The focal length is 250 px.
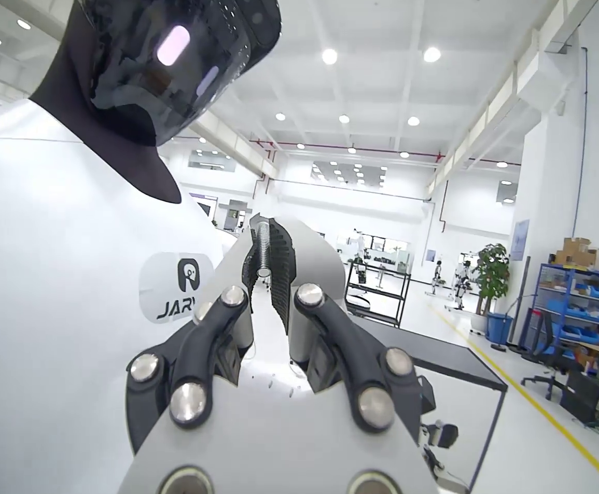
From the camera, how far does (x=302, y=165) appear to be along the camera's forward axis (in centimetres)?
775.5

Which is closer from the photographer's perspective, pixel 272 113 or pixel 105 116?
pixel 105 116

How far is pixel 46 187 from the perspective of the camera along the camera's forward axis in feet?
0.514

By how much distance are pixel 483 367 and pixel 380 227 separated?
6624 mm

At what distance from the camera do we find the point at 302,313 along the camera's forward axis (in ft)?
0.280

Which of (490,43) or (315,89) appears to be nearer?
(490,43)

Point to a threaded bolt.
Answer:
[262,253]

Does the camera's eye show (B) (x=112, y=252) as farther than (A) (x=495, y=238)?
No

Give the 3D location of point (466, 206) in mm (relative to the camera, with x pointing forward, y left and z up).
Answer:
(6773, -4466, 1082)

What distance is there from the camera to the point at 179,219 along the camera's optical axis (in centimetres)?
25.2

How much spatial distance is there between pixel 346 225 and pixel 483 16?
5176 mm

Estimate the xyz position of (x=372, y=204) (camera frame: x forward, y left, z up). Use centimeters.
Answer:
(738.5, -206.9, 124.3)

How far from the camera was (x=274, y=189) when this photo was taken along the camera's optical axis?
7865 mm

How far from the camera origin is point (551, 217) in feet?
12.533

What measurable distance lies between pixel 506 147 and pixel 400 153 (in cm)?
246.4

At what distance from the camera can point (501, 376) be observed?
10.605 ft

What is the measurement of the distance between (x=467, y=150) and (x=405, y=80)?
2.150m

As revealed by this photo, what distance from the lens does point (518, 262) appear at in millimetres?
4291
